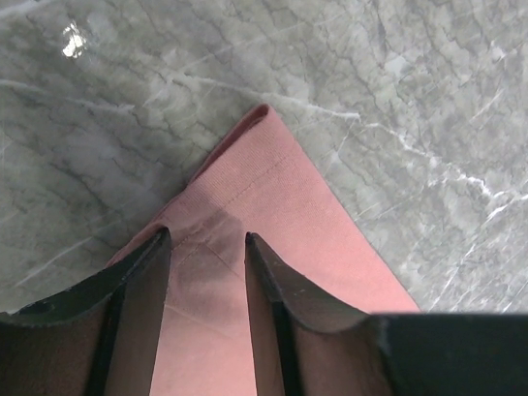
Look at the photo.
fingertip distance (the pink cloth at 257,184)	0.034 m
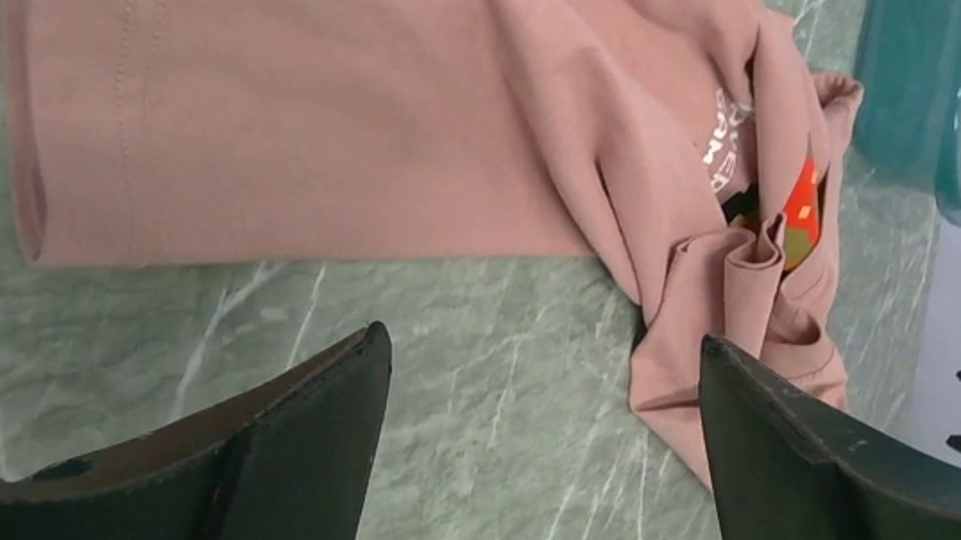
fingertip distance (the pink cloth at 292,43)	0.135 m
